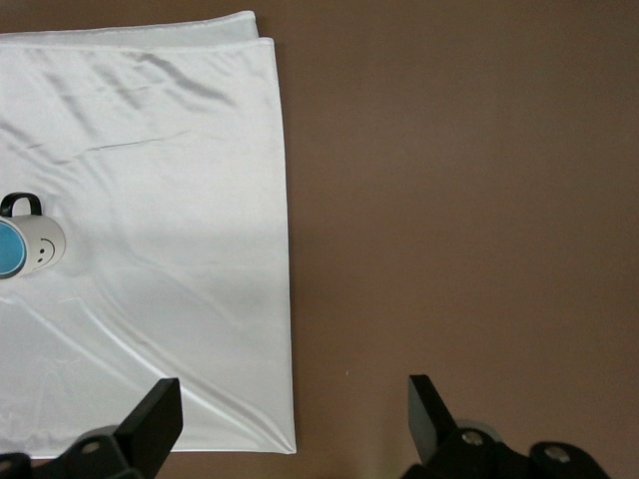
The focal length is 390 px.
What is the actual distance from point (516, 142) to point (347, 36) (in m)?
0.298

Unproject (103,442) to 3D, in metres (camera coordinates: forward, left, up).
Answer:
(0.105, 0.060, -0.056)

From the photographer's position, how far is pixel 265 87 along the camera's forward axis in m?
0.576

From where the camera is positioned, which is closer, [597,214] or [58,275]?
[597,214]

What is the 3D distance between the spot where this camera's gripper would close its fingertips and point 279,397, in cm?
53.4

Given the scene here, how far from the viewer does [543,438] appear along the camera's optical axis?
2.141ft

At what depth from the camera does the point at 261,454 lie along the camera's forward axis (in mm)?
672

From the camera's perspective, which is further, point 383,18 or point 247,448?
point 247,448

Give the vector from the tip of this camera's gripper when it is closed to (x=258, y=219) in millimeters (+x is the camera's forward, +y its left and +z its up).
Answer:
(445, 89, 94)

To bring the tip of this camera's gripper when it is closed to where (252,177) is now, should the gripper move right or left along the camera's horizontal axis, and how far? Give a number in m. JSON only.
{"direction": "left", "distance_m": 0.097}

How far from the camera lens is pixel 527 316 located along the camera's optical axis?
24.39 inches

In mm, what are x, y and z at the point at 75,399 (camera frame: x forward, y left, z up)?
(665, 428, -276)

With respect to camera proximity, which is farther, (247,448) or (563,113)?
(247,448)

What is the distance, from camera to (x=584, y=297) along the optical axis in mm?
612

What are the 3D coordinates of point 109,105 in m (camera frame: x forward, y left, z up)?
(0.587, 0.326, 0.209)

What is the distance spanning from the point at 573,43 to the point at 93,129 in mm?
730

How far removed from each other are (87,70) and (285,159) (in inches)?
12.90

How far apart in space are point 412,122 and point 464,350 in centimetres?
37.6

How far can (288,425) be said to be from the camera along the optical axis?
2.160 feet

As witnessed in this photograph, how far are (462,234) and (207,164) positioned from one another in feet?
1.353

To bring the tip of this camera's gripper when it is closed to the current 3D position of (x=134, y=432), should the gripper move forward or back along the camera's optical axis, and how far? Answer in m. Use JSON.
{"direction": "back", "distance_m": 0.051}

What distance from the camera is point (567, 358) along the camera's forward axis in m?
0.628

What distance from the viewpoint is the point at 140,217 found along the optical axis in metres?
0.614

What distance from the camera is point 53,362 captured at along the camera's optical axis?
65.6 centimetres

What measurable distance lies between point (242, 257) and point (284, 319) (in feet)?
0.400
